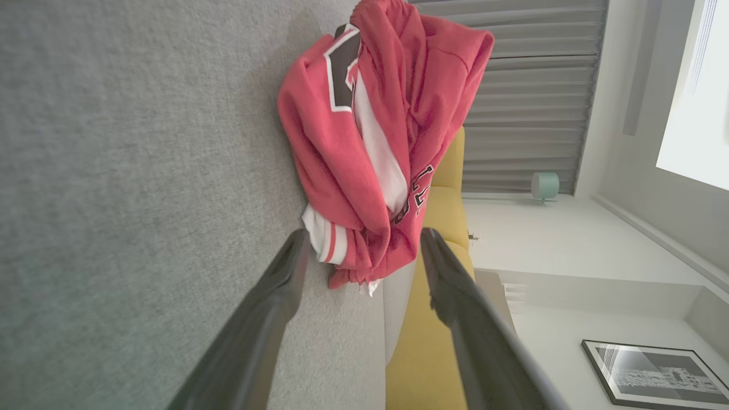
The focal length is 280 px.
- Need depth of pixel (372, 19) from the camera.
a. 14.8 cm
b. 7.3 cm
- a
